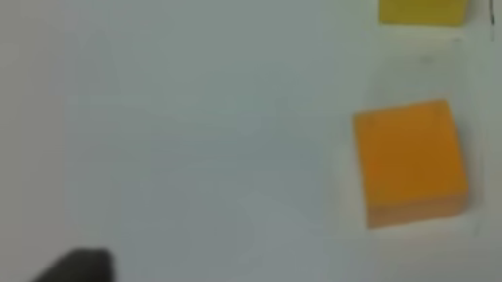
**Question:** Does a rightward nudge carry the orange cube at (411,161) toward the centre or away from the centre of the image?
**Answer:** away from the centre

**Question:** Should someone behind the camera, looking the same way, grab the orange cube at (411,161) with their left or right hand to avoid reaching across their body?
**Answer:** right

